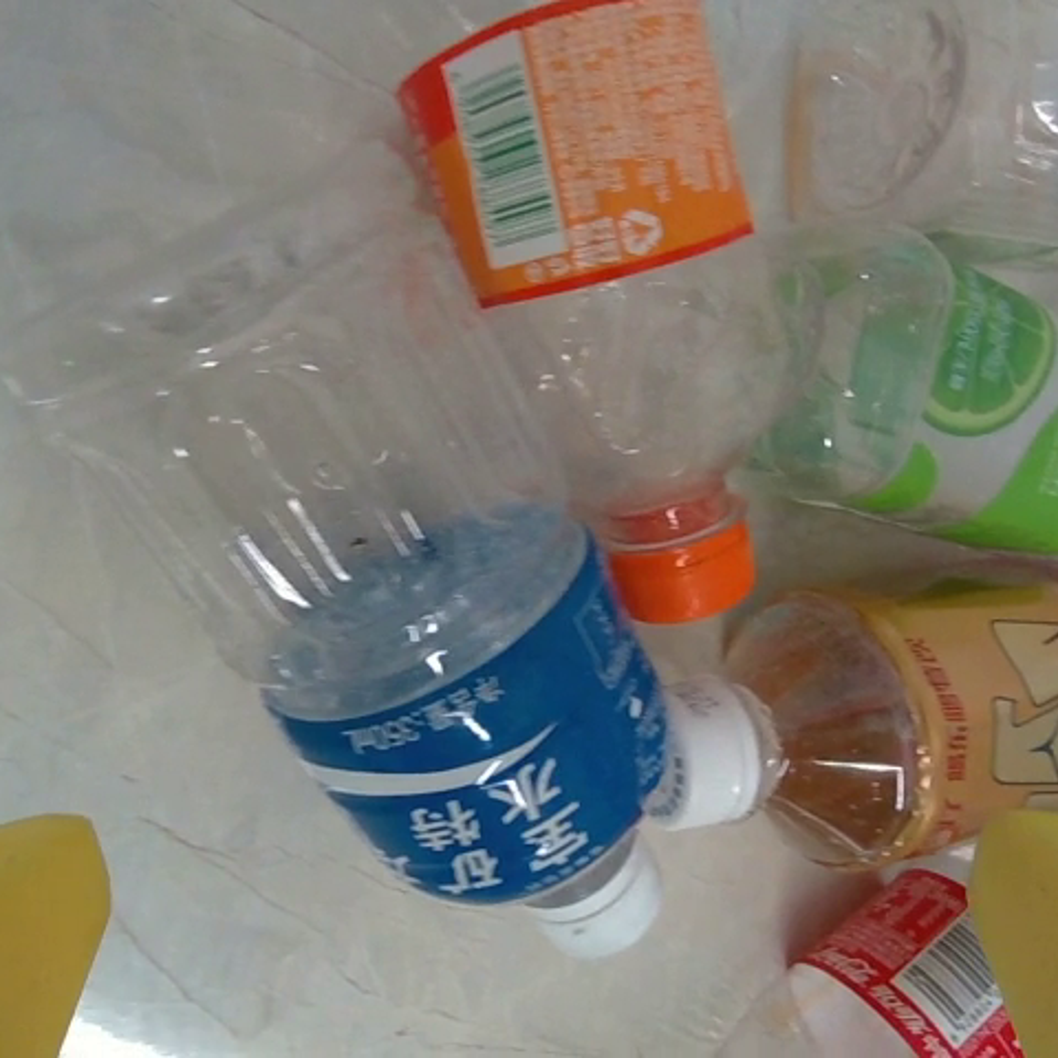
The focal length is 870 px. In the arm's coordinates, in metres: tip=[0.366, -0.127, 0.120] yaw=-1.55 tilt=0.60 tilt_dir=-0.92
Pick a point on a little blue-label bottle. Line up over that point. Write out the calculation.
Little blue-label bottle: at (463, 717)
Where the gripper would land: (395, 736)
Offset right in the picture ≈ 0.009 m
Offset up in the picture ≈ 0.003 m
Picture right, in the arm's axes = (cos(yaw), sin(yaw)) = (cos(-1.55), sin(-1.55)) = (0.021, -1.000)
Picture up, in the arm's axes = (-sin(yaw), cos(yaw)) = (1.000, 0.021)
Move = offset right * picture right + offset up * picture up = 0.009 * (0.021, -1.000) + 0.003 * (1.000, 0.021) = (0.003, -0.009) m
New position = tip + move = (0.366, -0.127) + (0.003, -0.009) = (0.369, -0.136) m
Distance to move = sqrt(0.003^2 + (-0.009)^2) = 0.009 m
Lined up before moving (within 0.02 m)? 0.009 < 0.02, so yes
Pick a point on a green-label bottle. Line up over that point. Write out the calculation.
Green-label bottle: at (1039, 430)
Where the gripper would land: (395, 736)
Offset right in the picture ≈ 0.147 m
Offset up in the picture ≈ 0.044 m
Picture right, in the arm's axes = (cos(yaw), sin(yaw)) = (cos(-1.55), sin(-1.55)) = (0.021, -1.000)
Picture up, in the arm's axes = (-sin(yaw), cos(yaw)) = (1.000, 0.021)
Move = offset right * picture right + offset up * picture up = 0.147 * (0.021, -1.000) + 0.044 * (1.000, 0.021) = (0.047, -0.146) m
New position = tip + move = (0.366, -0.127) + (0.047, -0.146) = (0.413, -0.273) m
Distance to move = sqrt(0.047^2 + (-0.146)^2) = 0.153 m
Lined up before moving (within 0.02 m)? 0.153 >= 0.02, so no
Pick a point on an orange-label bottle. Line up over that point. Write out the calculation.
Orange-label bottle: at (589, 155)
Where the gripper would land: (395, 736)
Offset right in the picture ≈ 0.033 m
Offset up in the picture ≈ 0.087 m
Picture right, in the arm's axes = (cos(yaw), sin(yaw)) = (cos(-1.55), sin(-1.55)) = (0.021, -1.000)
Picture up, in the arm's axes = (-sin(yaw), cos(yaw)) = (1.000, 0.021)
Move = offset right * picture right + offset up * picture up = 0.033 * (0.021, -1.000) + 0.087 * (1.000, 0.021) = (0.088, -0.031) m
New position = tip + move = (0.366, -0.127) + (0.088, -0.031) = (0.454, -0.158) m
Distance to move = sqrt(0.088^2 + (-0.031)^2) = 0.093 m
Lined up before moving (within 0.02 m)? 0.093 >= 0.02, so no
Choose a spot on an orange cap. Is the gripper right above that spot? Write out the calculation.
Orange cap: at (686, 578)
Where the gripper would land: (395, 736)
Offset right in the picture ≈ 0.066 m
Offset up in the picture ≈ 0.016 m
Picture right, in the arm's axes = (cos(yaw), sin(yaw)) = (cos(-1.55), sin(-1.55)) = (0.021, -1.000)
Picture up, in the arm's axes = (-sin(yaw), cos(yaw)) = (1.000, 0.021)
Move = offset right * picture right + offset up * picture up = 0.066 * (0.021, -1.000) + 0.016 * (1.000, 0.021) = (0.017, -0.066) m
New position = tip + move = (0.366, -0.127) + (0.017, -0.066) = (0.383, -0.193) m
Distance to move = sqrt(0.017^2 + (-0.066)^2) = 0.068 m
Lined up (within 0.02 m)? 0.068 >= 0.02, so no
